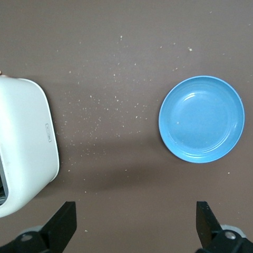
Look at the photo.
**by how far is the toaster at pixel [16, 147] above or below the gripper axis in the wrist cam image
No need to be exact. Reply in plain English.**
Nudge it 22 mm up.

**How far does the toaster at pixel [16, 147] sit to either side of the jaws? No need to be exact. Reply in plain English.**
Looks like 189 mm left.

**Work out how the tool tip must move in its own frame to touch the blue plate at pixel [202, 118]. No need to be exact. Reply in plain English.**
132 mm right, 57 mm up and 318 mm forward to get there.

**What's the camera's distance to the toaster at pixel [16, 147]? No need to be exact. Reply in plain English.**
It's 301 mm away.

